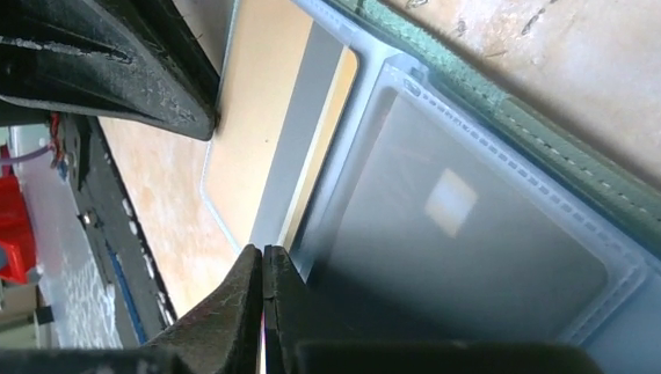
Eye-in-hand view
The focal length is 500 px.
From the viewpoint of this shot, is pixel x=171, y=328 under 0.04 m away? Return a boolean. false
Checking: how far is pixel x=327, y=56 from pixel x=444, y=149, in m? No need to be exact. about 0.04 m
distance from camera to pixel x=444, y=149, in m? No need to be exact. about 0.10 m
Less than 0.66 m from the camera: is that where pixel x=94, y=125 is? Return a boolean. true
